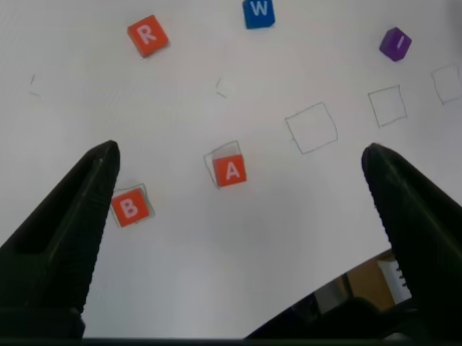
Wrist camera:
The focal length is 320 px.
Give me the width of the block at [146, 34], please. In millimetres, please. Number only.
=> 30
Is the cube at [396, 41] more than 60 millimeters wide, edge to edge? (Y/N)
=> N.
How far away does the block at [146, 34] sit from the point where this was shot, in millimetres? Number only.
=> 318
